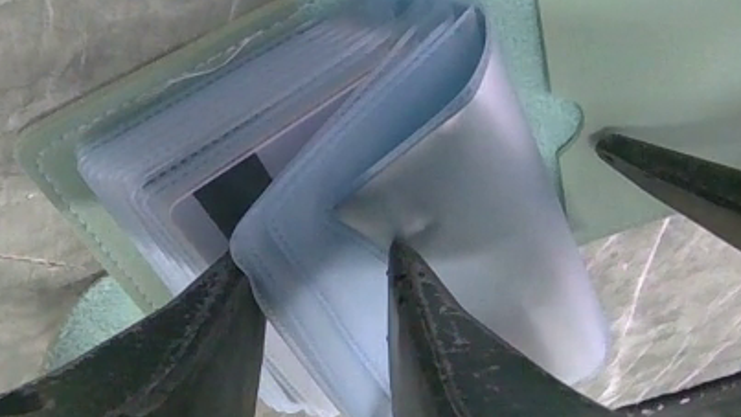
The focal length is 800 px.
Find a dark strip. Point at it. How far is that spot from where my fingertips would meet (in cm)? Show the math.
Where the fingertips would meet: at (325, 258), depth ≈ 14.9 cm
Dark strip: at (227, 201), depth ≈ 13.9 cm
Forward = object depth - fingertip depth = 13.9 - 14.9 = -1.0 cm
Right of the fingertips ≈ -1.7 cm
Down from the fingertips ≈ -1.1 cm
Total distance = √(forward² + right² + down²) = √((-1.0)² + (-1.7)² + (-1.1)²) = 2.3 cm
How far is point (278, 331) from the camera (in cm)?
16.1
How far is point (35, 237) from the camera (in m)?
0.158
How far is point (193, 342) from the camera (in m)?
0.095
